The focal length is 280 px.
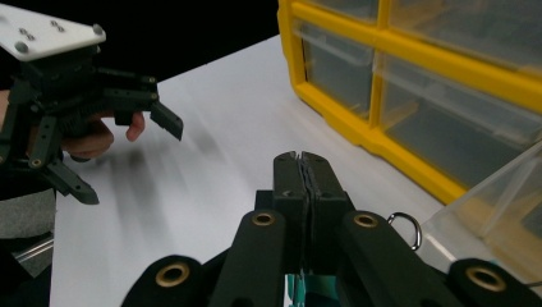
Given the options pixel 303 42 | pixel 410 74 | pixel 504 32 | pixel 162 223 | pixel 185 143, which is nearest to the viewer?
pixel 504 32

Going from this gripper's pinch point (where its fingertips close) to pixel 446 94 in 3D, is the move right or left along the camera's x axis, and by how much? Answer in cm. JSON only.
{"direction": "right", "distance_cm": 10.3}

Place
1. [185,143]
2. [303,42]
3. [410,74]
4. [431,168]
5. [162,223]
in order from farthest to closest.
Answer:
[185,143]
[303,42]
[162,223]
[431,168]
[410,74]

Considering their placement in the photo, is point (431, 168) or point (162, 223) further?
point (162, 223)

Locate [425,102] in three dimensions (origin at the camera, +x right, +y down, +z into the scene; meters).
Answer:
(0.114, -0.037, 0.204)

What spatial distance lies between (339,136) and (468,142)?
13.7cm

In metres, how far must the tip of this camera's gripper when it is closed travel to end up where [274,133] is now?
0.22

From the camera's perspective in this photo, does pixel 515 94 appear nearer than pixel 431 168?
Yes

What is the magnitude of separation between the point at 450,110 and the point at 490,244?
97 millimetres

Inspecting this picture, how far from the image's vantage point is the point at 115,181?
32.4cm

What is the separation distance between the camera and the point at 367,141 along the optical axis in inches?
10.65

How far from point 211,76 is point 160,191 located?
0.24 meters

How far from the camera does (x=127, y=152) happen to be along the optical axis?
1.175 ft

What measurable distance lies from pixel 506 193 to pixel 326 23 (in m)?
0.19

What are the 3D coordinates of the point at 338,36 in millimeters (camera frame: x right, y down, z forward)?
(60, -104, 247)

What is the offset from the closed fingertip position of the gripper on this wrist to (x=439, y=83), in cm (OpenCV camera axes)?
(10.0, -5.2, 6.6)

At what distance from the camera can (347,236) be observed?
6.7 centimetres

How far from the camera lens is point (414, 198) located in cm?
23.9

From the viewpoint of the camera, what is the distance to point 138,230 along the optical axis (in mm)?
268

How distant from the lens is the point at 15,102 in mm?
223

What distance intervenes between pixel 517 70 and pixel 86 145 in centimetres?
35.3

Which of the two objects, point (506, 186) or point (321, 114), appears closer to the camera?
point (506, 186)

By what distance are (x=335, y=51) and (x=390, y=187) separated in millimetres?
133

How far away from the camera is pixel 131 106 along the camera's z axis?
272 millimetres

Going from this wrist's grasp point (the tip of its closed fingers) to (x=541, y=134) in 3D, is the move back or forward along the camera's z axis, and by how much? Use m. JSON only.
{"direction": "forward", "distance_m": 0.026}

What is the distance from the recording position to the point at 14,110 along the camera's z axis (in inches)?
8.67

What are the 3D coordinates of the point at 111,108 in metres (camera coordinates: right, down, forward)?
(-0.154, -0.044, 0.268)
